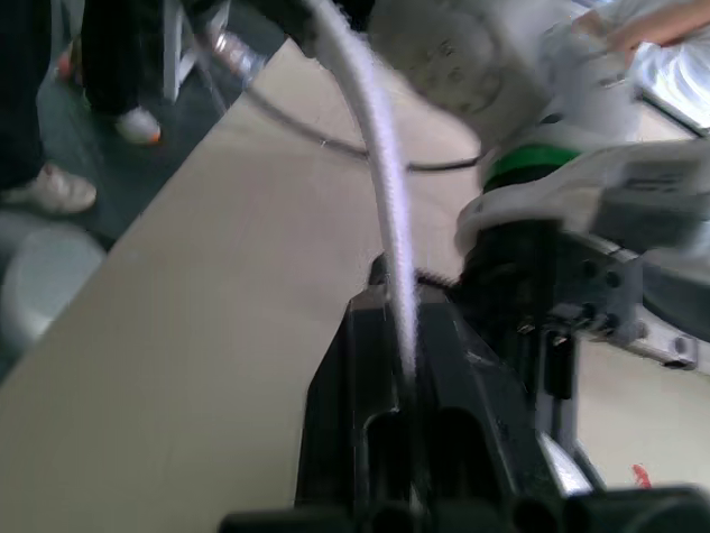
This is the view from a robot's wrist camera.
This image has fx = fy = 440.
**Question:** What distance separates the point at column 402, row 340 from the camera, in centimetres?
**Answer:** 7

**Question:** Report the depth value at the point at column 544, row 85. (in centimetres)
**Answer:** 16

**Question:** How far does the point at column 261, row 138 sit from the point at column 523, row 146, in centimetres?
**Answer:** 13

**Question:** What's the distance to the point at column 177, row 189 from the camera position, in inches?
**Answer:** 8

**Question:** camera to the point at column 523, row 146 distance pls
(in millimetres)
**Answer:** 170

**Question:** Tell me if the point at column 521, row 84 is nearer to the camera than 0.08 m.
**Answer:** No

